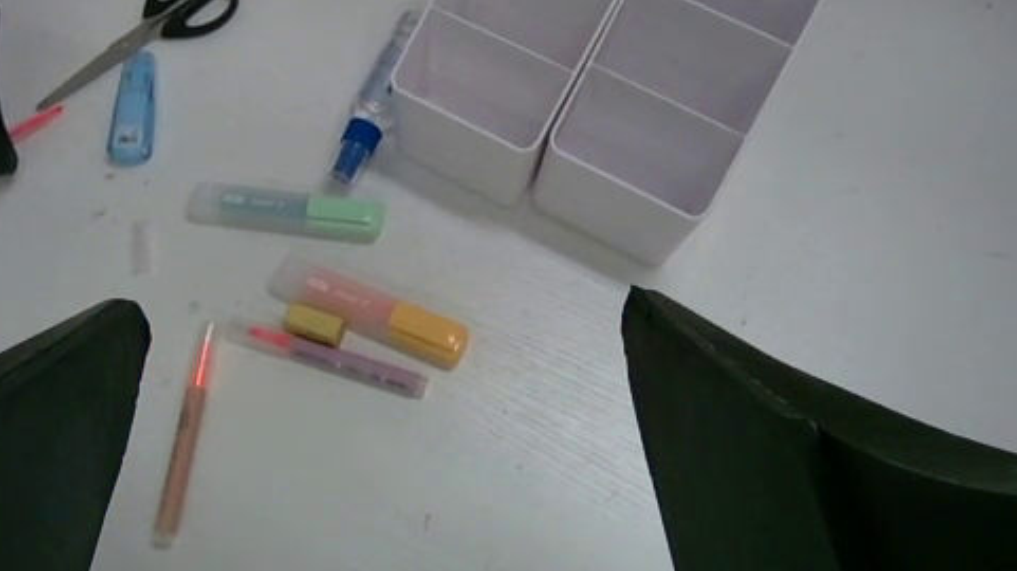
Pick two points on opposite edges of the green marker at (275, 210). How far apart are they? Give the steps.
Actual size: about 12.0 cm
Edges: (189, 200), (380, 223)
Size in the image = sqrt((380 - 189)^2 + (223 - 200)^2) = 192 px
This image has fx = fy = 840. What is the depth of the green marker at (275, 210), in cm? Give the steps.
Distance from the camera = focal length * actual size / size in the image = 840 * 12.0 / 192 = 52.5 cm
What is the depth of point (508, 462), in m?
0.450
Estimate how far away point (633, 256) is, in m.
0.506
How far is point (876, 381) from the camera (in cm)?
47.2
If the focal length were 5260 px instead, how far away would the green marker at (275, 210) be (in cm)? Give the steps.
Distance from the camera = focal length * actual size / size in the image = 5260 * 12.0 / 192 = 328.8 cm
